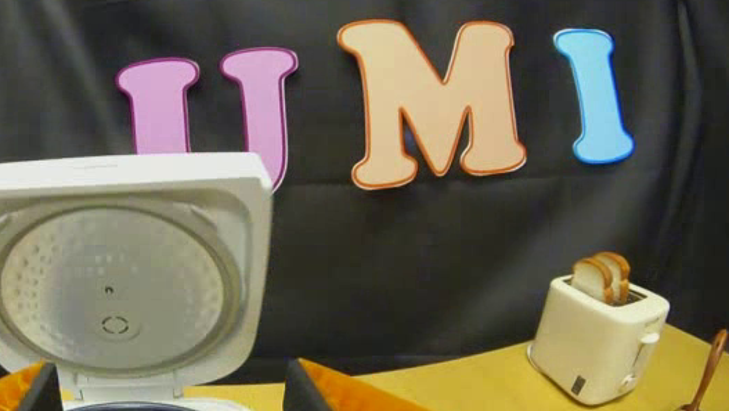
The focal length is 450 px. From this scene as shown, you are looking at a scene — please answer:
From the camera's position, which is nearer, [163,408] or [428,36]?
[163,408]

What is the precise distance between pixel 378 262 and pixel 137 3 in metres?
0.643

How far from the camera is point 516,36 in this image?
0.733 meters

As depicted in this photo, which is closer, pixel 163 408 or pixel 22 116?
pixel 163 408

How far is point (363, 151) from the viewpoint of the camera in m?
0.695

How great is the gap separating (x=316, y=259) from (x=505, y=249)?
34.9cm

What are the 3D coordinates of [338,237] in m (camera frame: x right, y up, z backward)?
(-0.041, -0.057, -0.712)

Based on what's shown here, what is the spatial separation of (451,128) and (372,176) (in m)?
0.163

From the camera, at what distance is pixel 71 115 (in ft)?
1.956

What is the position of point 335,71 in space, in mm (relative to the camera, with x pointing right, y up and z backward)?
(-35, 234, -668)

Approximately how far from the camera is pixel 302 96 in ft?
2.186

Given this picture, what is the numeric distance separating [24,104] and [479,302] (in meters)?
0.894

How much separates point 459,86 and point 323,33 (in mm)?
245

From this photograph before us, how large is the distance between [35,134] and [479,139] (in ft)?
2.451

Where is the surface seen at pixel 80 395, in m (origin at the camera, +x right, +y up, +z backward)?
(-0.228, -0.202, -0.302)

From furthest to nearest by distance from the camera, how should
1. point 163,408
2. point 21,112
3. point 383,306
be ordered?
point 383,306
point 21,112
point 163,408

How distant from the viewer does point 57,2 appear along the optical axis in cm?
55.9

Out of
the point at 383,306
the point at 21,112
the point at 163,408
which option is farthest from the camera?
the point at 383,306

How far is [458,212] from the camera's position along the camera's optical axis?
757 mm

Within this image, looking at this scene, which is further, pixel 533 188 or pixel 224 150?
pixel 533 188

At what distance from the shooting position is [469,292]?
0.793 metres

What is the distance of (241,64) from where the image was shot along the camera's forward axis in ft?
2.106

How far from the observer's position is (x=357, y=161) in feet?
2.284
